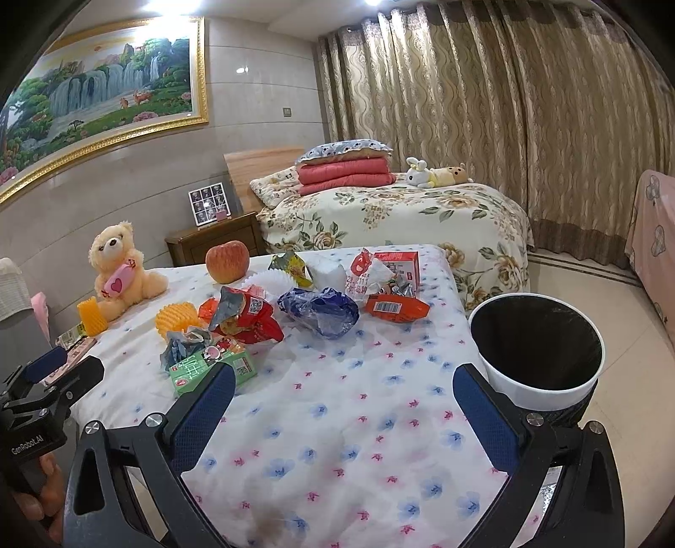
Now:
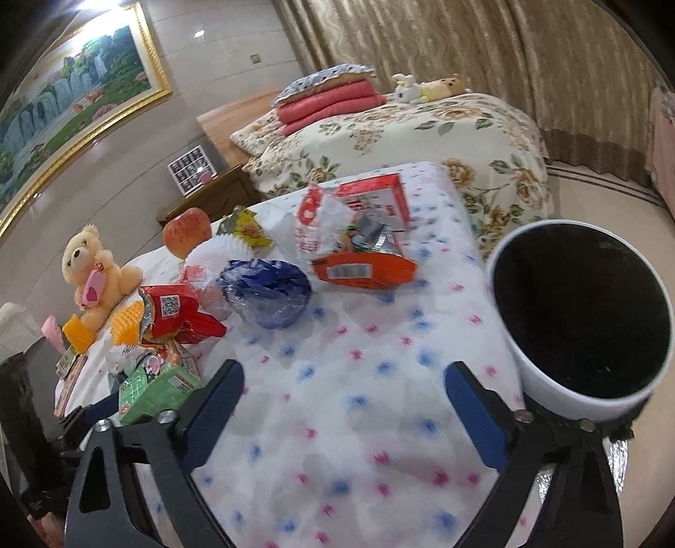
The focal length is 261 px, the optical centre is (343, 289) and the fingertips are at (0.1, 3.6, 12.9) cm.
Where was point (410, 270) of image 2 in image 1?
[425, 310]
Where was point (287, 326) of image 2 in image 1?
[337, 338]
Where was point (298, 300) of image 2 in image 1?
[350, 321]
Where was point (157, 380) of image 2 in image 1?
[220, 362]
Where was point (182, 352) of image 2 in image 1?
[242, 346]
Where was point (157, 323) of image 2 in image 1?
[242, 316]
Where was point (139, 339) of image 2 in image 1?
[211, 327]
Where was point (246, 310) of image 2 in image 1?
[317, 321]
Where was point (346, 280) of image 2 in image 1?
[382, 313]
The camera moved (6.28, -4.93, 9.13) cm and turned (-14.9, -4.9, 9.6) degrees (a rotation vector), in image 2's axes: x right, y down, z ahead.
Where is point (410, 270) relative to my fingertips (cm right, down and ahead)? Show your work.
Same point in image 1: (425, 310)
Lens distortion: small
Without the rotation = (425, 310) rotated by (14.9, 4.9, -9.6) degrees = (449, 225)
Parallax in y = 225 − 270 = -45 px
Pixels from centre = 225 − 289 = -64 px
Depth = (focal length × move down − pixels from centre × move ahead) ÷ parallax = (261 × (-4.93) − (-64) × 9.13) ÷ (-45) = (-1286.73 − (-584.32)) ÷ (-45) = -702.41 ÷ (-45) = 15.6 cm
Right of the camera ≈ 4.2 cm
Down from the camera ≈ -1.2 cm
From the fingertips = (right, down, depth) − fingertips = (4.2, -1.2, 15.6) − (0.1, 3.6, 12.9) = (4.1, -4.8, 2.7) cm
Would closing now pinch that exact spot? no
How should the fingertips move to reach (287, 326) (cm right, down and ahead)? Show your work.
Same point in image 1: (337, 338)
Lens distortion: small
Without the rotation = (337, 338) rotated by (14.9, 4.9, -9.6) degrees = (362, 268)
Parallax in x = 362 − 287 = 75 px
Pixels from centre = 362 − 343 = 19 px
Depth = (focal length × move right − pixels from centre × move ahead) ÷ parallax = (261 × 6.28 − 19 × 9.13) ÷ 75 = (1639.08 − 173.47) ÷ 75 = 1465.61 ÷ 75 = 19.5 cm
Right of the camera = (x − centre x) × depth ÷ focal length = (287 − 343) × 19.5 ÷ 261 = -4.2 cm
Down from the camera = (y − centre y) × depth ÷ focal length = (326 − 289) × 19.5 ÷ 261 = 2.8 cm
From the fingertips = (right, down, depth) − fingertips = (-4.2, 2.8, 19.5) − (0.1, 3.6, 12.9) = (-4.3, -0.8, 6.6) cm
Would closing now pinch that exact spot? no
